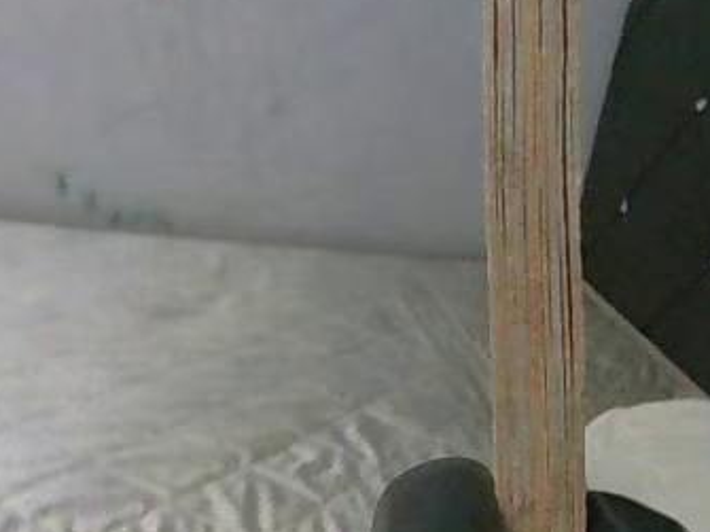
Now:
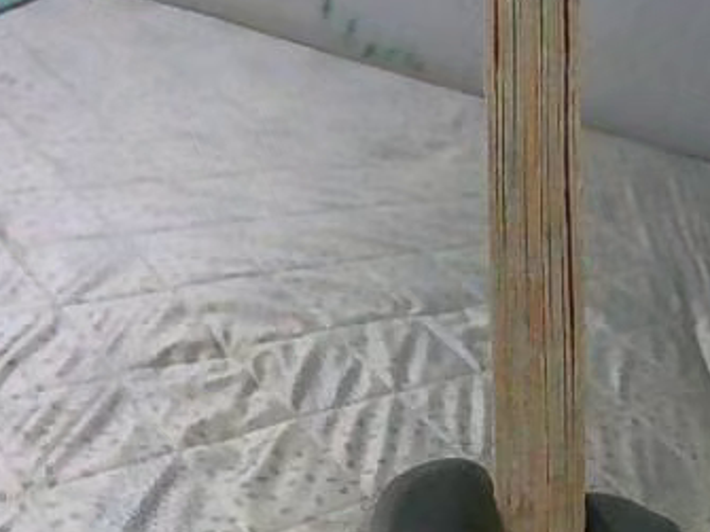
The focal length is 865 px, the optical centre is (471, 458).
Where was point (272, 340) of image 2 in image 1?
[117, 527]
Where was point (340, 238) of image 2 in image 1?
[148, 409]
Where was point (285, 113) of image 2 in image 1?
[49, 297]
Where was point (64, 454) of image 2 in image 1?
out of view
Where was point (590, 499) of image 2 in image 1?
on the gripper
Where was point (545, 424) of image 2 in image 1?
moved
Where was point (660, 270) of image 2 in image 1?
[449, 368]
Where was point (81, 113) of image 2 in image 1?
out of view
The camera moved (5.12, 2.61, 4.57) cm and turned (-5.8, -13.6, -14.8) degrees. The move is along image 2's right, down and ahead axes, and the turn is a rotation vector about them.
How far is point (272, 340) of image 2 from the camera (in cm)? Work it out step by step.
Same point in image 1: (117, 527)
Lens distortion: small
Without the rotation = (117, 527) rotated by (5.8, 13.6, 14.8) degrees = (343, 377)
Parallax in x = 343 - 272 = 71 px
Pixels from centre = 343 - 471 = -128 px
Depth = (focal length * move right - pixels from centre * move ahead) / parallax = (865 * 5.12 - (-128) * 4.57) / 71 = (4428.8 - (-584.96)) / 71 = 5013.76 / 71 = 70.6 cm
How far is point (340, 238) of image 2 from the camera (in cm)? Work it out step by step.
Same point in image 1: (148, 409)
Lens distortion: small
Without the rotation = (148, 409) rotated by (5.8, 13.6, 14.8) degrees = (395, 274)
Parallax in x = 395 - 340 = 55 px
Pixels from centre = 395 - 471 = -76 px
Depth = (focal length * move right - pixels from centre * move ahead) / parallax = (865 * 5.12 - (-76) * 4.57) / 55 = (4428.8 - (-347.32)) / 55 = 4776.12 / 55 = 86.8 cm
